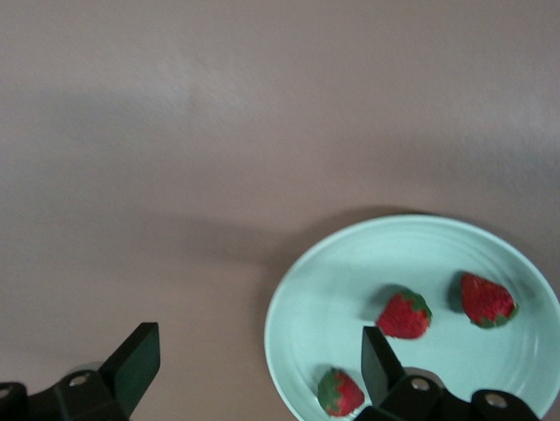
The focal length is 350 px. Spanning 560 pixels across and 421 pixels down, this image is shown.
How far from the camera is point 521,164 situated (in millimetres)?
218

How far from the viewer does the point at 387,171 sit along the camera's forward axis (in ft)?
0.767

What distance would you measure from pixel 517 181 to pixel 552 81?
0.201 ft

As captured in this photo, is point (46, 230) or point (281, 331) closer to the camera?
point (281, 331)

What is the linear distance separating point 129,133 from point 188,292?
0.133 metres

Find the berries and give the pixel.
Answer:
(340, 391)

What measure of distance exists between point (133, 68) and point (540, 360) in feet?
1.138

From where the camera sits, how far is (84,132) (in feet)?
0.874

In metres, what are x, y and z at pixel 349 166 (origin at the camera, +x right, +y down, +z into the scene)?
(0.048, -0.030, 0.238)

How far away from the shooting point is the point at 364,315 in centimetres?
25.8

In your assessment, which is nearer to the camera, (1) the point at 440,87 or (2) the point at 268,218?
(1) the point at 440,87

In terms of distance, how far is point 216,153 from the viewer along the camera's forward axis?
0.252 metres

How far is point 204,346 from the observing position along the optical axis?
11.57 inches

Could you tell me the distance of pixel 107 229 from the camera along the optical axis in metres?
0.283

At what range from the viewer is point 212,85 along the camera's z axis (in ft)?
0.791

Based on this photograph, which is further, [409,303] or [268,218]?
[268,218]

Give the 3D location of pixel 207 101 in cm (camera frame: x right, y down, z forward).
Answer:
(-5.1, -7.7, 24.4)

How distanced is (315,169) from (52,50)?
213 mm
